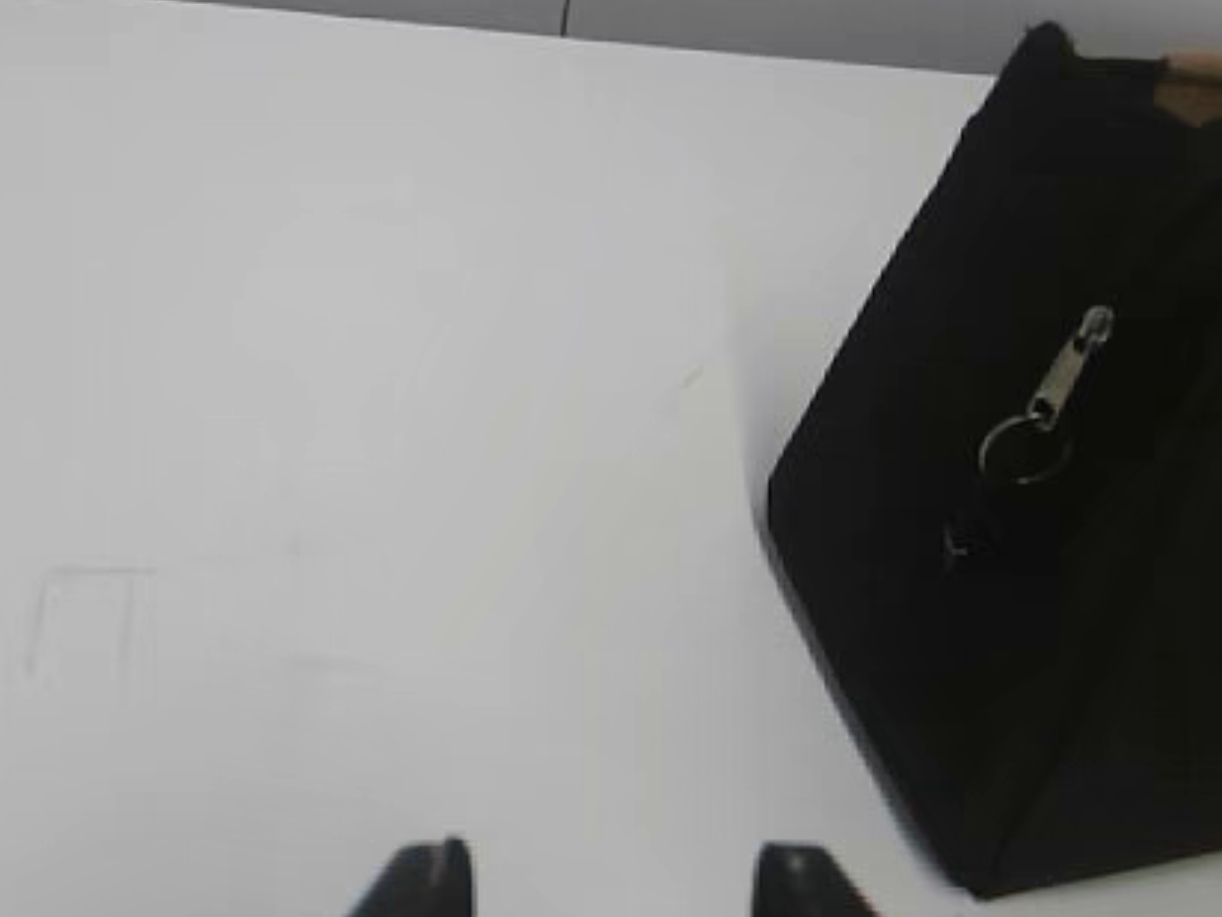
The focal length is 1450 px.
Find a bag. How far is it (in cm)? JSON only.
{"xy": [1155, 491], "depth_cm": 32.4}
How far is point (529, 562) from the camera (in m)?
0.48
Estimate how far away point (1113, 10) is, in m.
0.71
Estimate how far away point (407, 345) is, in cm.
54.5
